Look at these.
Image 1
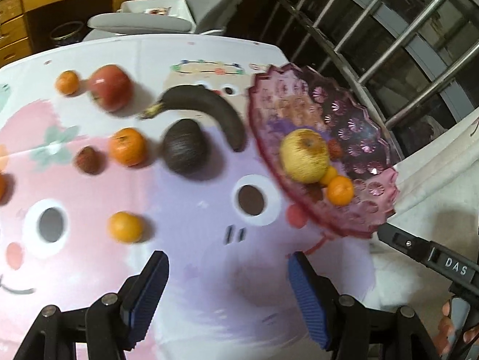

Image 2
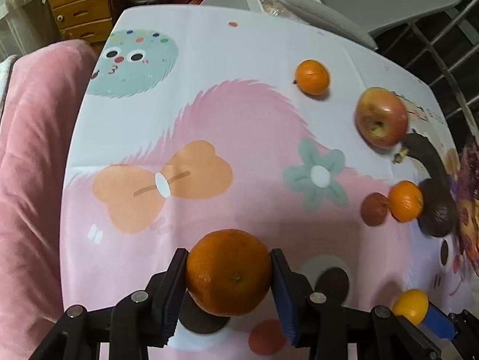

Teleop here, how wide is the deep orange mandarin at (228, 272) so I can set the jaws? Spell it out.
forty-one millimetres

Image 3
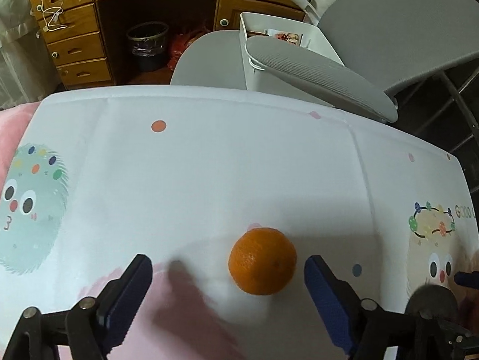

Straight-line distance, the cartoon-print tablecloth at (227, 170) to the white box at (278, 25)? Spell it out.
six hundred twenty-seven millimetres

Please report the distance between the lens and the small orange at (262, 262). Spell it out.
one hundred twelve millimetres

